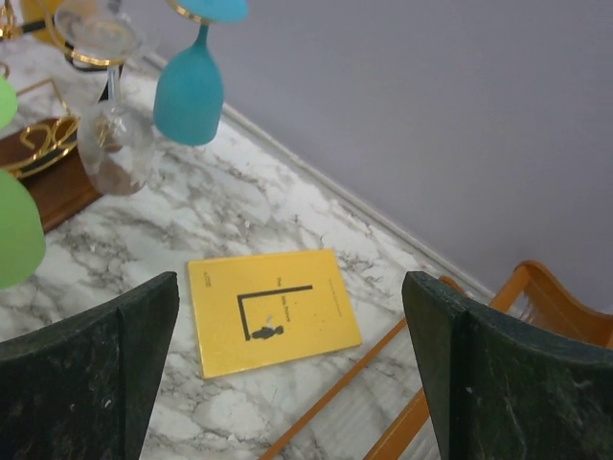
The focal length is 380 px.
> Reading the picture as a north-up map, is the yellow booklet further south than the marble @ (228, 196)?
Yes.
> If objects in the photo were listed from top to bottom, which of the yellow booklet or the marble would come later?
The yellow booklet.
